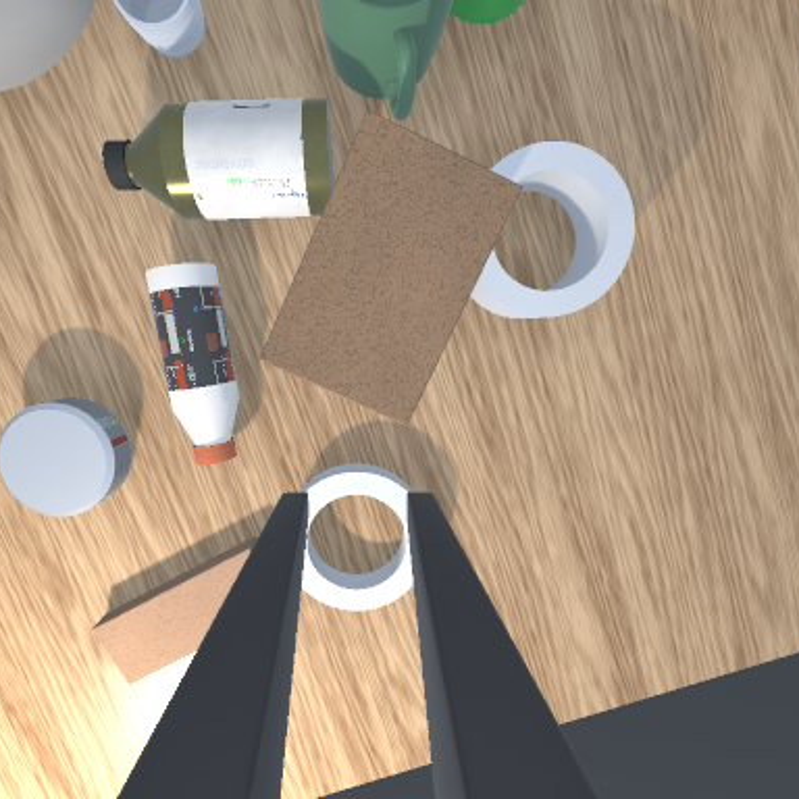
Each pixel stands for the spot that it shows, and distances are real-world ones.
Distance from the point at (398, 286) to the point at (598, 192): 20.1 centimeters
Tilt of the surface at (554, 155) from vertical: 90 degrees
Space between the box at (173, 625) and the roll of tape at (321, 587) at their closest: 1.9 centimeters
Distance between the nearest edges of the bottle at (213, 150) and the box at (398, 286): 1.6 centimeters
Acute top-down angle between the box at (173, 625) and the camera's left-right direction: 27 degrees
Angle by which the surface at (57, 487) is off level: 0 degrees
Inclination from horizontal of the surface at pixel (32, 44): 88 degrees
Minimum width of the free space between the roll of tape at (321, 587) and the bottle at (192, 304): 5.6 centimeters
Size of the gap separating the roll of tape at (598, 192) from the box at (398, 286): 0.6 centimeters
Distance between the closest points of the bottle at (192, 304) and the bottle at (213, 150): 2.9 centimeters
